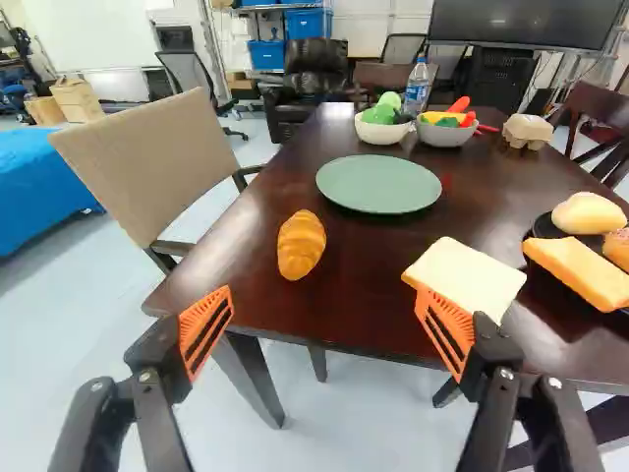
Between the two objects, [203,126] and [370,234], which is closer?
[370,234]

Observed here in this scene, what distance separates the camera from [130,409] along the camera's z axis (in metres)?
0.10

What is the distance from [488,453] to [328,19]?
3.83 meters

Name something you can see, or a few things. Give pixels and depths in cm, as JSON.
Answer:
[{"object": "plate", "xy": [379, 184], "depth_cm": 49.0}, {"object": "table", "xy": [364, 265], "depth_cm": 32.4}]

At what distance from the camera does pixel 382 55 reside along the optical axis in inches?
98.88

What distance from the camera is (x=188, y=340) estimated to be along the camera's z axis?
0.12 m

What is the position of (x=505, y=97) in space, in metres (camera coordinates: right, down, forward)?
(2.086, -1.686, 2.597)

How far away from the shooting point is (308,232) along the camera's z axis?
314 millimetres

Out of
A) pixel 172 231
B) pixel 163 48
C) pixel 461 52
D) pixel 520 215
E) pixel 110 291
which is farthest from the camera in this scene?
pixel 163 48

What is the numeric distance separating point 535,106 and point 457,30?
5.666 feet

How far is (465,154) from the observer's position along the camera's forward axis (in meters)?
0.62

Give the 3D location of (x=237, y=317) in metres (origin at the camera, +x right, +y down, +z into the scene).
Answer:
(-0.097, 0.081, 0.266)

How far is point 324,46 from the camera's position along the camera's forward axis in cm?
240.4

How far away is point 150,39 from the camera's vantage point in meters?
3.36

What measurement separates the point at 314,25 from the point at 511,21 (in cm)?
209.3

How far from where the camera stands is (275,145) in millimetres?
2855

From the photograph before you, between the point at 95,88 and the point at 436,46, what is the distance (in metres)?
5.70
